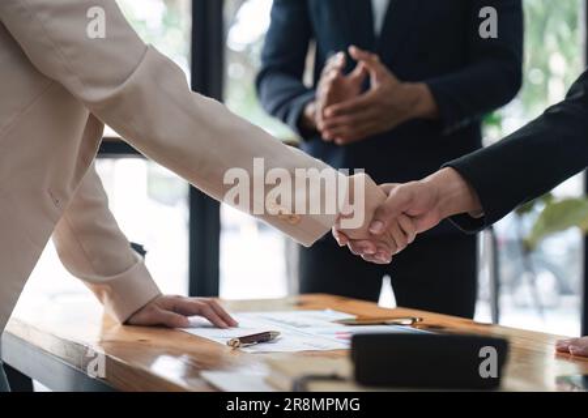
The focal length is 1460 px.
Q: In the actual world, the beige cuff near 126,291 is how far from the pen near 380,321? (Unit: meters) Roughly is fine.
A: Looks like 0.5 metres.
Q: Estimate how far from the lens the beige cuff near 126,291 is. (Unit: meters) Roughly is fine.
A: It's about 2.7 metres away.
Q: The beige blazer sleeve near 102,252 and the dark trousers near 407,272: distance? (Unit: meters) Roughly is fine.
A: Best guess: 0.8 metres.
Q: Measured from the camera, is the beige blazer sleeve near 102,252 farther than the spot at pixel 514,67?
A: No.
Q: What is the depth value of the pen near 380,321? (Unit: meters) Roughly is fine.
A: Roughly 2.6 metres from the viewpoint.
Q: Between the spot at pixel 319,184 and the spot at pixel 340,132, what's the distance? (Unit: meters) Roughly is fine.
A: They're about 0.9 metres apart.
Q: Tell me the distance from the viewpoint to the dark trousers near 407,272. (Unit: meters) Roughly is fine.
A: Around 3.2 metres.
